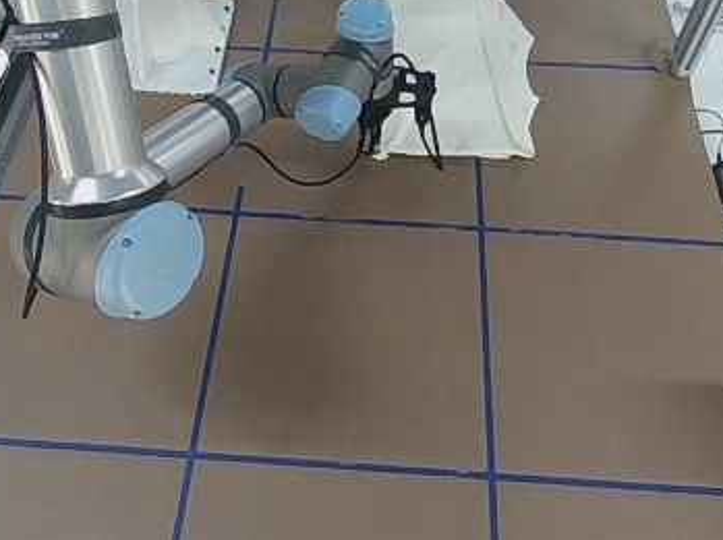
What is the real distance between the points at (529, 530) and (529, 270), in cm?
39.7
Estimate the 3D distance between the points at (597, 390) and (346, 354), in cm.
35.6
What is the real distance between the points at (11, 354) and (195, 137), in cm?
44.2
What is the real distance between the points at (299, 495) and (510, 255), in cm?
49.6
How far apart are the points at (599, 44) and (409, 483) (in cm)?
95.3
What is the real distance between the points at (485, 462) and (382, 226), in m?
0.41
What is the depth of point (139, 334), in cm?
112.0
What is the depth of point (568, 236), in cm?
122.4
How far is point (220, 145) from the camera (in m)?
0.99
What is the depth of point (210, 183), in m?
1.29
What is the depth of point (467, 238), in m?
1.22
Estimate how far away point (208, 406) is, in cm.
105.9
